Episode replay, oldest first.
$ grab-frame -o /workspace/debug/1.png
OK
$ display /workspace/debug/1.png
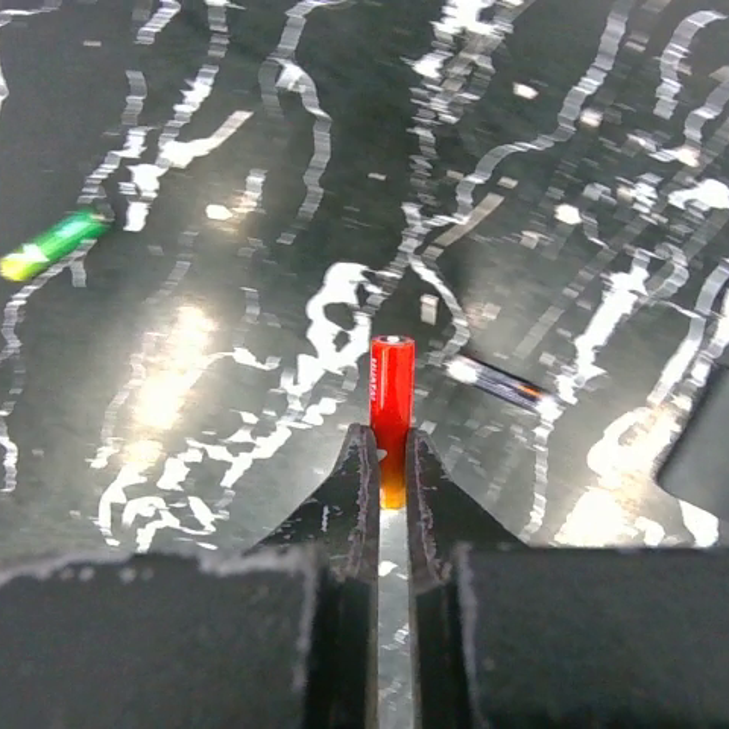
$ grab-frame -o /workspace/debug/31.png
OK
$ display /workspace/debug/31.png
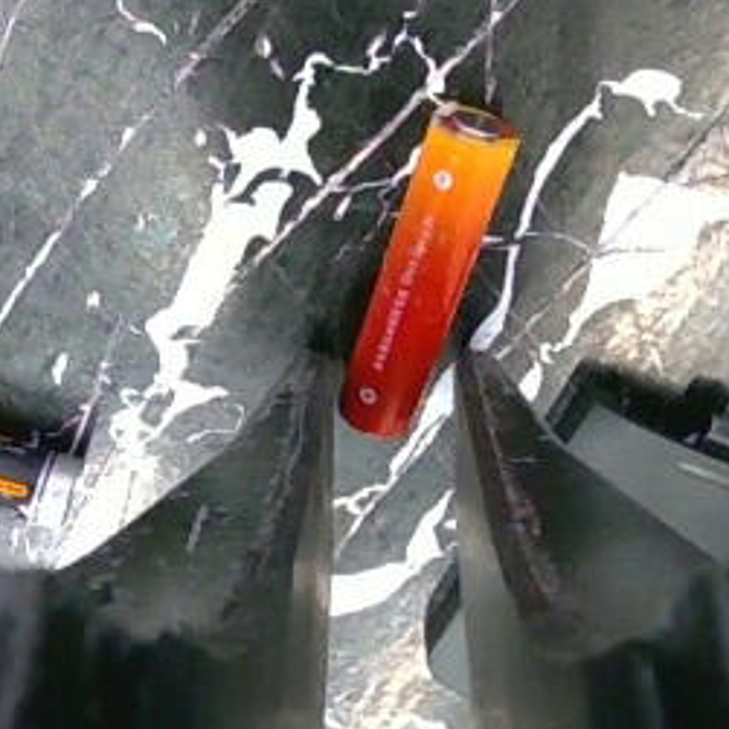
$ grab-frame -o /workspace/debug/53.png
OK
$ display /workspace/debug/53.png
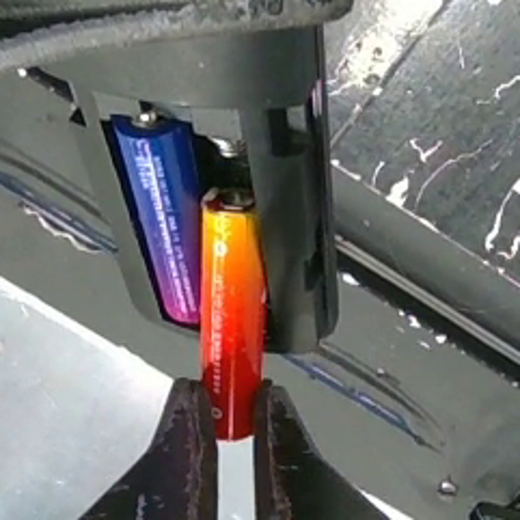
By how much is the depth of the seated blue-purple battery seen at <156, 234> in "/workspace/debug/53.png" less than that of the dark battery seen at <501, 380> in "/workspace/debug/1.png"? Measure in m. 0.107 metres
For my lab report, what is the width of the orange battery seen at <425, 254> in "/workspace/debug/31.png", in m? approx. 0.010 metres
